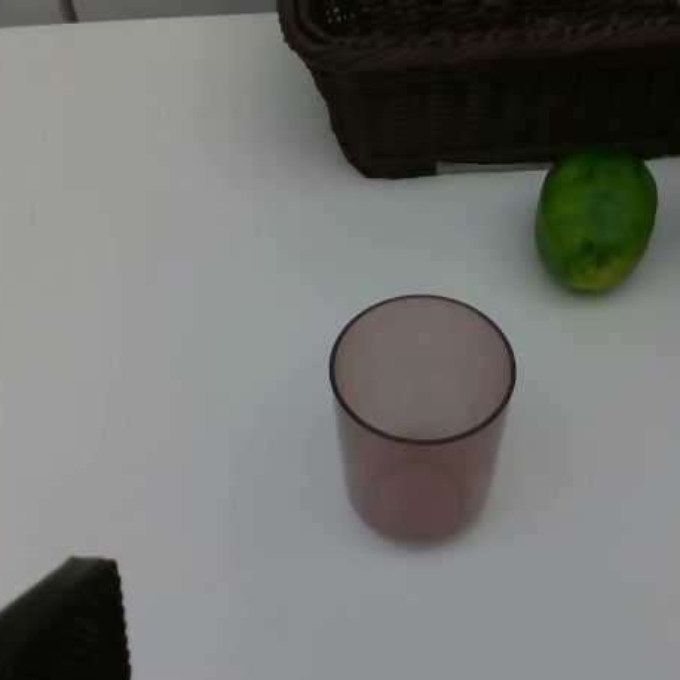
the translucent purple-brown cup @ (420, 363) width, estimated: 6 centimeters
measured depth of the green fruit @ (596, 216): 45 centimeters
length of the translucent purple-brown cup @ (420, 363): 11 centimeters
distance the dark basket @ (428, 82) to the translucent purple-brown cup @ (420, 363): 18 centimeters
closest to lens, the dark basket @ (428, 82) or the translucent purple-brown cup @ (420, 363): The translucent purple-brown cup
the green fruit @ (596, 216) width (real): 6 centimeters
